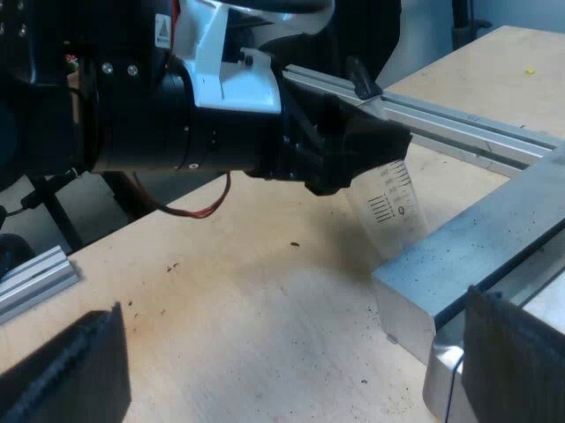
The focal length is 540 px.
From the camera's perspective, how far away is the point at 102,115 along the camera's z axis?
254mm

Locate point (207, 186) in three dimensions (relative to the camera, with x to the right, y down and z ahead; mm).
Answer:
(-86, -36, 558)

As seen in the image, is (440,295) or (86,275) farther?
(86,275)

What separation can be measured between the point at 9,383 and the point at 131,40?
0.686 ft

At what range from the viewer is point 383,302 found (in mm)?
324

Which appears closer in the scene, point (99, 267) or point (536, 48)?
point (99, 267)

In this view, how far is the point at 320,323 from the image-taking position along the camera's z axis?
366 mm

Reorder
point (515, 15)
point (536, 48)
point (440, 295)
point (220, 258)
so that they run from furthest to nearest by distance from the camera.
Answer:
point (515, 15), point (536, 48), point (220, 258), point (440, 295)

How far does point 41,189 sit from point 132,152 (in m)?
1.429

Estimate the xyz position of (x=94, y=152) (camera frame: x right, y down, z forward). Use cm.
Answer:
(-9.6, -3.4, 26.7)

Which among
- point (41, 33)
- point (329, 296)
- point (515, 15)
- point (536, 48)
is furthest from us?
point (515, 15)

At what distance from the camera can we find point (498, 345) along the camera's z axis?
0.093 m

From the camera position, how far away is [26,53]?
22.7cm

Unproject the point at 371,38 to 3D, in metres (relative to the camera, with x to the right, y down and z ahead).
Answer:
(0.184, -0.417, 1.233)

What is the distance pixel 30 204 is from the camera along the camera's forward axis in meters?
2.208

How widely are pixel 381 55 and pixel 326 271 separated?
3.312 feet

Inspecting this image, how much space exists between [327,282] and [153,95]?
19.5 cm

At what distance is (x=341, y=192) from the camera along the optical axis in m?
0.489

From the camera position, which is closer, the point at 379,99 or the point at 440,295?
the point at 440,295

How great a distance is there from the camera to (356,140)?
303mm

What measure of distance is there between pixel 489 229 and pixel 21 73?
0.261 metres

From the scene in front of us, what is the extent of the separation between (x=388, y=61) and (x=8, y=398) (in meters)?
1.498

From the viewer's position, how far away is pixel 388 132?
12.47 inches
